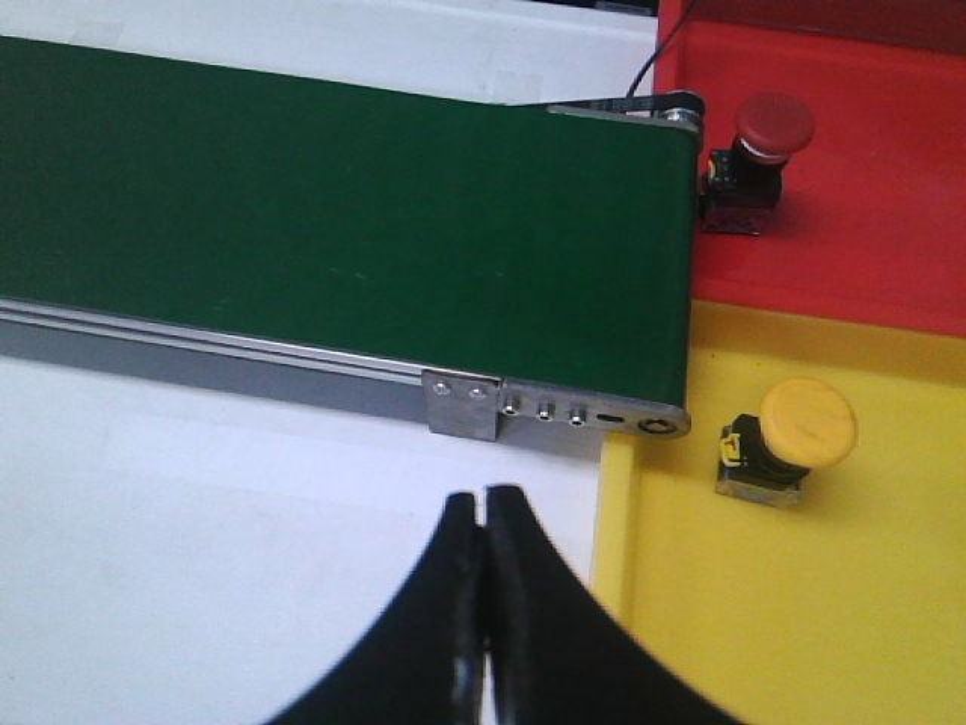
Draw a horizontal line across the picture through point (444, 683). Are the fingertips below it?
no
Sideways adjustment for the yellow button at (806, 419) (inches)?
right: 5.0 inches
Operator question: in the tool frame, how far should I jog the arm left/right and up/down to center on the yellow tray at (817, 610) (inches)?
right: 5.8 inches, then down: 6.2 inches
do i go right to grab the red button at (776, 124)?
yes
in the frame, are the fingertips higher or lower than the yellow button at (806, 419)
lower
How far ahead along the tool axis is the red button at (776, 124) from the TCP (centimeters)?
about 28.0 centimeters
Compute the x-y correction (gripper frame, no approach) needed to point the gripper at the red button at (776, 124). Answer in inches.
right: 5.5 inches, then up: 1.7 inches
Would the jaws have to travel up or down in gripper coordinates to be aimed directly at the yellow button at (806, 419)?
down
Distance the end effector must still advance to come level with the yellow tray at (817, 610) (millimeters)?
about 175 millimeters
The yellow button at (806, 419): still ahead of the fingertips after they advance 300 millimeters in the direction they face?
no
